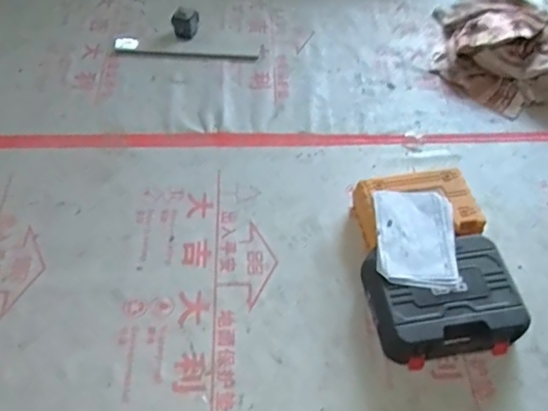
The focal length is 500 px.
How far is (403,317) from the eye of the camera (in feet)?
4.321

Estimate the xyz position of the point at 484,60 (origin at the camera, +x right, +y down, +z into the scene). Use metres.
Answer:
(0.844, -0.582, 1.995)

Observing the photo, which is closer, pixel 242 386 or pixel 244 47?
pixel 242 386

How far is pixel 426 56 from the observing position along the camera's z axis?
216.7 cm

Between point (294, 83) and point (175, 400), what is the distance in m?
1.290

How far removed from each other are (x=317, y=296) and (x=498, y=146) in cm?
94.2

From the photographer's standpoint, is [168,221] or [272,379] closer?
[272,379]

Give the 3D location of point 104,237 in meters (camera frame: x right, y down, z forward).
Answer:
(-0.537, 0.100, 1.605)

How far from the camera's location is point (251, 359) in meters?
1.371

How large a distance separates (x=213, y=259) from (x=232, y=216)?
0.544 ft

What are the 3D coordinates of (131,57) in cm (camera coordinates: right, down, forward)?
(-60.7, -62.7, 215.2)

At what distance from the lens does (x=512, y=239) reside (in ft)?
5.302

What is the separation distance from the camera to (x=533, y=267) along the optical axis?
1.551m

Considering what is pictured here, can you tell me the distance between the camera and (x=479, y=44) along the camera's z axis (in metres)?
2.005

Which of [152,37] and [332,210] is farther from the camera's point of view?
[152,37]

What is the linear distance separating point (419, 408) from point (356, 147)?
3.019ft

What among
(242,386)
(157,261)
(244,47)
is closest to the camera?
(242,386)

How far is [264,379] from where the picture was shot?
133.9 cm

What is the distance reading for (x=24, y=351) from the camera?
4.482ft

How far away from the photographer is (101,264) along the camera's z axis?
5.079 feet

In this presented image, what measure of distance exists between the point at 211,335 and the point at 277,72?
114.3 cm

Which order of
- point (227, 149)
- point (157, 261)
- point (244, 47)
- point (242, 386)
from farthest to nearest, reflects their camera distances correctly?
point (244, 47), point (227, 149), point (157, 261), point (242, 386)

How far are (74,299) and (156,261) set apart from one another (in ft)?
0.834
